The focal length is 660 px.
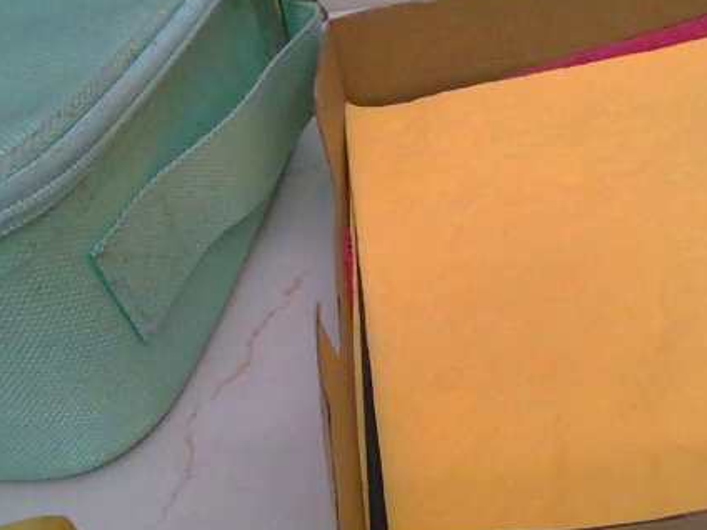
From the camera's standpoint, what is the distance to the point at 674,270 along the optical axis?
0.183 metres

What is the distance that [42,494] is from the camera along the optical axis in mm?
192

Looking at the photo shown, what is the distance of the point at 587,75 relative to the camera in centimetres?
25.6

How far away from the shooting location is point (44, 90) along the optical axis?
0.177m

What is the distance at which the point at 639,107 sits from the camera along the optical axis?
23.8 cm

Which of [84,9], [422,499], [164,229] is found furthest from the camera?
[84,9]

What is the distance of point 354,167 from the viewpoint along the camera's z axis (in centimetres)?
24.4

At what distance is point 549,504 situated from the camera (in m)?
0.142

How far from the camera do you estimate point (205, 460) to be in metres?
0.190

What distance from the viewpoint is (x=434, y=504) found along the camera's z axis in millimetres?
147

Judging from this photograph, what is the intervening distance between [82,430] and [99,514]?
0.025 meters

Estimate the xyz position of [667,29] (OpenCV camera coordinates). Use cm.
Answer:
(12.4, -9.3, 25.5)

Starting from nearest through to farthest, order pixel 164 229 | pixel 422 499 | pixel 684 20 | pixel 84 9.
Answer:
pixel 422 499 → pixel 164 229 → pixel 84 9 → pixel 684 20

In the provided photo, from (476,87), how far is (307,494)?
0.564ft

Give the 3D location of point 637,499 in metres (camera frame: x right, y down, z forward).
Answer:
(0.063, 0.052, 0.138)

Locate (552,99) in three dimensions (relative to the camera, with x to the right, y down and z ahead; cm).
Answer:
(7.7, -6.4, 25.1)

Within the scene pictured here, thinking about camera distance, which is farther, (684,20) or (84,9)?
(684,20)

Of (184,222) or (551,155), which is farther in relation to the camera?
(551,155)

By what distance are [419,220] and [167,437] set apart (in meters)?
0.104

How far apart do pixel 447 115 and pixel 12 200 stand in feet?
0.531

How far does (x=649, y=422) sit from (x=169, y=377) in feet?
0.446

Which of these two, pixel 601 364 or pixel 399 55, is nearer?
pixel 601 364

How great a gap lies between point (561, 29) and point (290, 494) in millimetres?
200
